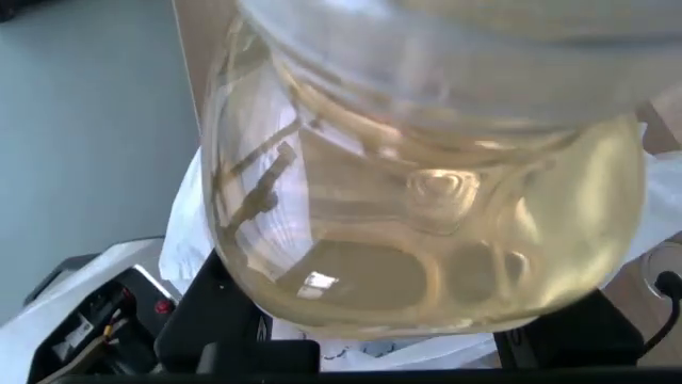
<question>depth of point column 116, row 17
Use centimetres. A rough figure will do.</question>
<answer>About 124 cm from the camera.</answer>
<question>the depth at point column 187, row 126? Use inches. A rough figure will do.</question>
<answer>Close to 43 in.</answer>
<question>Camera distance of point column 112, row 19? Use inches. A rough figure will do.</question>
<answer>49 in from the camera.</answer>
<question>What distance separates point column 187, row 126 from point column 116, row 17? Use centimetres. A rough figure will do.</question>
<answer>Looks like 56 cm.</answer>
